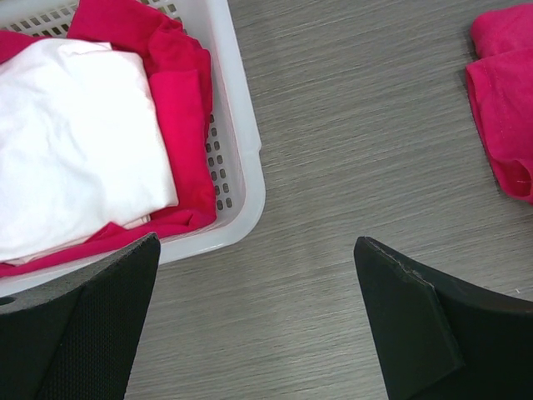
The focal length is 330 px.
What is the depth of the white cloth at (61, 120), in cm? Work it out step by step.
Physical span ≈ 18.6 cm
Edges: (41, 41), (90, 235)
Span in pixels = √((90 − 41)² + (235 − 41)²) = 200 px
Distance = focal length × physical span / span in pixels = 330 × 18.6 / 200 = 30.7 cm
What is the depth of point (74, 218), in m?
0.304
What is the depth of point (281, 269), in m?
0.316
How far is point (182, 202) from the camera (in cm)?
30.8
